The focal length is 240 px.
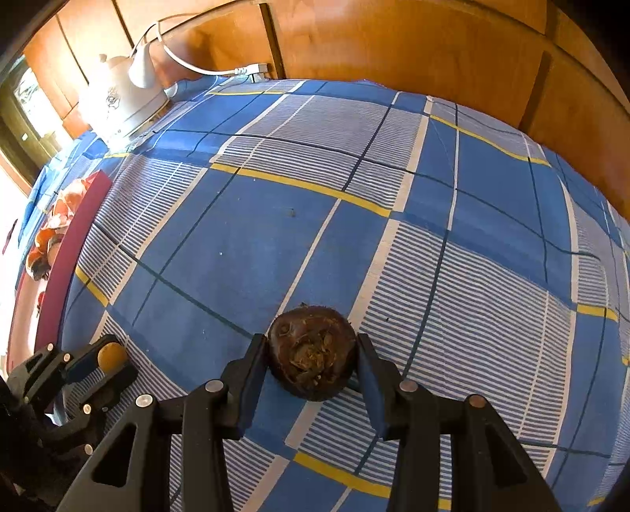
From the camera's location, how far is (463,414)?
0.062 meters

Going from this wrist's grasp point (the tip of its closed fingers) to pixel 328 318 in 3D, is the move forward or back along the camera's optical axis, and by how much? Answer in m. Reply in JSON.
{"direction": "back", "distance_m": 0.019}

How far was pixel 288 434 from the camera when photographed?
0.105m

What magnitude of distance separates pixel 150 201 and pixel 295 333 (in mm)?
202

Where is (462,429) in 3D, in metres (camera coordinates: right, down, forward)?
(0.052, 0.052, 0.057)

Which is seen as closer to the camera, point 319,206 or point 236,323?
point 236,323

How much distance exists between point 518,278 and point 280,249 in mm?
167

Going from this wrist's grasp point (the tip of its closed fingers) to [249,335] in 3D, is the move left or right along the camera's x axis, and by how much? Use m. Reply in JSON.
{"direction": "left", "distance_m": 0.035}

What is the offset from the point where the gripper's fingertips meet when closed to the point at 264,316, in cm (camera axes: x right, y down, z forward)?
(-2.7, -1.3, 0.6)

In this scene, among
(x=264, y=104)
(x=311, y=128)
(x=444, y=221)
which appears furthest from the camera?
(x=264, y=104)

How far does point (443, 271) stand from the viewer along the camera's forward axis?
132mm

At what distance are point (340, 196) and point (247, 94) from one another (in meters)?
0.250

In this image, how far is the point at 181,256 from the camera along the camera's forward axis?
6.31 inches

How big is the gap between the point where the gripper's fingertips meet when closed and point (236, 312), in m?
0.048

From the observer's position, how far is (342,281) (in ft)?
0.455

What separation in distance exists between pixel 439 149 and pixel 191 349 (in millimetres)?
252

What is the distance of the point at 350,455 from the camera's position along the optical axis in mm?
96

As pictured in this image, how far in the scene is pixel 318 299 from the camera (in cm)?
13.6

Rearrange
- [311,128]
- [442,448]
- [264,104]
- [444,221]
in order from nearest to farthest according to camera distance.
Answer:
1. [442,448]
2. [444,221]
3. [311,128]
4. [264,104]

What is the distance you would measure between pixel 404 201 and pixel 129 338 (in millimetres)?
222

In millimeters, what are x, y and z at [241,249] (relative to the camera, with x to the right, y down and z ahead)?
(-46, -17, 156)

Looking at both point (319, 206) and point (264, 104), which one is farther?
point (264, 104)

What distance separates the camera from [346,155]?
18.1cm

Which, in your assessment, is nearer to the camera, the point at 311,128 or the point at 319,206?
the point at 319,206

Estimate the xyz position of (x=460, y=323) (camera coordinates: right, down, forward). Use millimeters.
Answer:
(87, 28, 119)

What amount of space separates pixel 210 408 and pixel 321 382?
50 millimetres

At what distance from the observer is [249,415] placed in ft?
0.247
